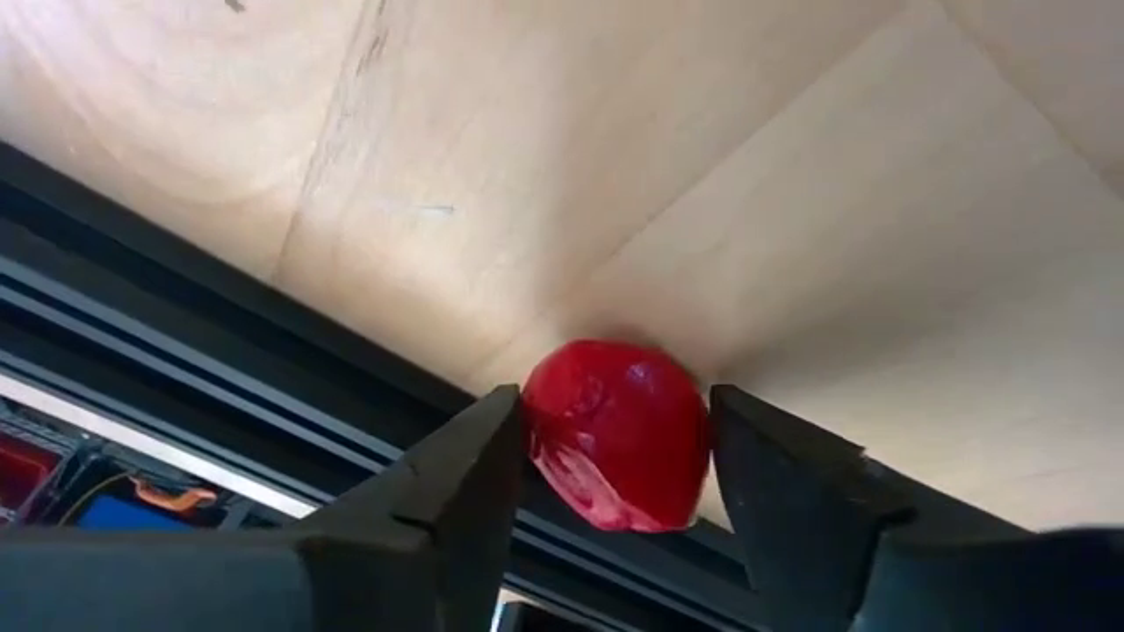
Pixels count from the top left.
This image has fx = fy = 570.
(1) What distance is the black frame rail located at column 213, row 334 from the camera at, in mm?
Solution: 115 millimeters
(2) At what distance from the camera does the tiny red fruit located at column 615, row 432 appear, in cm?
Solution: 10 centimeters
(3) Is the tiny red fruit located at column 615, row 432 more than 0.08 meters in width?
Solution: Nope
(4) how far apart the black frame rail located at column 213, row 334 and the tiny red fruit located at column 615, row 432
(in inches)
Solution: 3 inches
